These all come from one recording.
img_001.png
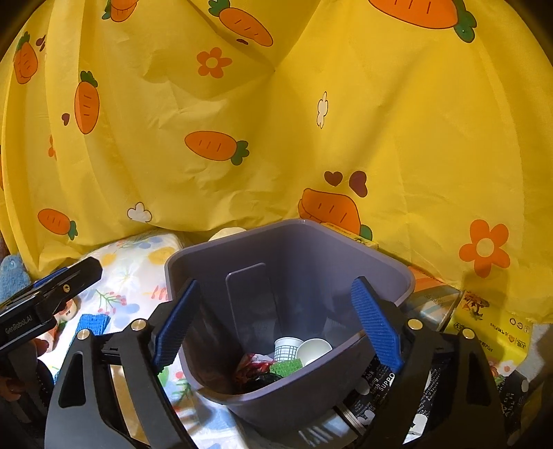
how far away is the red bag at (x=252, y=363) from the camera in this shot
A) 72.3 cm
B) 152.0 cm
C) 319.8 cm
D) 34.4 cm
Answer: D
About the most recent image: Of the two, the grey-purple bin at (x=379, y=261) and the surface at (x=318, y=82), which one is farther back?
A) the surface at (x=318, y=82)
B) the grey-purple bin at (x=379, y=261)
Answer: A
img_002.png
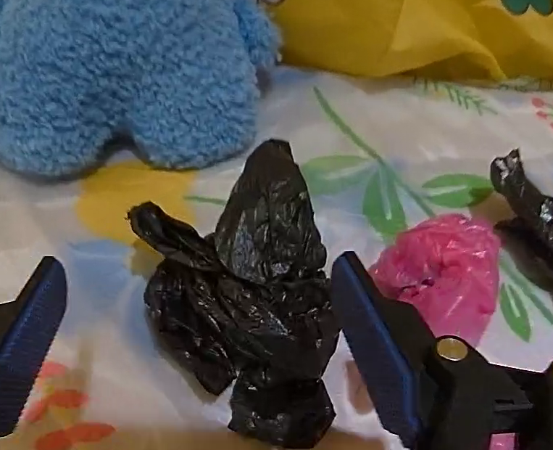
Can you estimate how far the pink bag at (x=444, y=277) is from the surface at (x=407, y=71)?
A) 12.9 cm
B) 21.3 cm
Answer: B
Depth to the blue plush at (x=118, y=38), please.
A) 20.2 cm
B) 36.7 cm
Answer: A
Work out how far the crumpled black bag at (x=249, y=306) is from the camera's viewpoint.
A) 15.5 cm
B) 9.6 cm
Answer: A
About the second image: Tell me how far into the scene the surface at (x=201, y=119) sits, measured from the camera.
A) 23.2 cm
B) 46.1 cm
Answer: A
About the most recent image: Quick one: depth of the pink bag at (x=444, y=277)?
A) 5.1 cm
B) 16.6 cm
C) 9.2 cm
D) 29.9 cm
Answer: B
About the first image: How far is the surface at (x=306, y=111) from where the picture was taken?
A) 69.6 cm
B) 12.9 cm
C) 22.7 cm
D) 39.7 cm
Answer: D
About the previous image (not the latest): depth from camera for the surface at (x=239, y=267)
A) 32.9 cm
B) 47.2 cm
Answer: A
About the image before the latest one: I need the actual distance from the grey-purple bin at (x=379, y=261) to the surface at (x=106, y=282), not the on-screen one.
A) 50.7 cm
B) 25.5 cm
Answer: A
